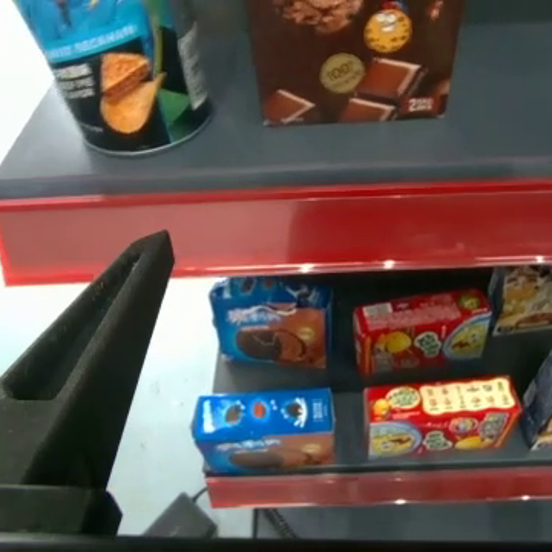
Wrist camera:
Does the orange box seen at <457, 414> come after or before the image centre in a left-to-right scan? After
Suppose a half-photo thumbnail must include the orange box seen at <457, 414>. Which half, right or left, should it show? Right
